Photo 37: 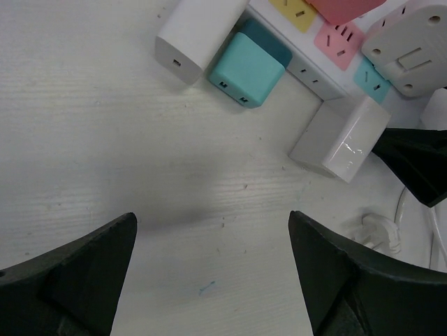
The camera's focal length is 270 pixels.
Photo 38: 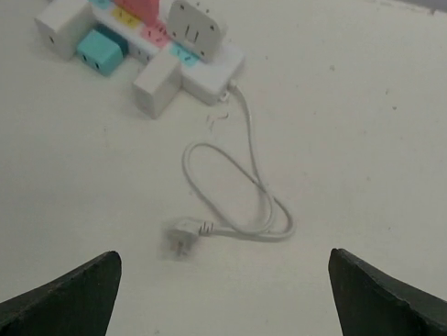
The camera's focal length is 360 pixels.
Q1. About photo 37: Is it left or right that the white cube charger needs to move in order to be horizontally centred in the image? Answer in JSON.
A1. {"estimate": "left"}

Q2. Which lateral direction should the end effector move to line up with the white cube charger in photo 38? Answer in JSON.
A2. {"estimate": "left"}

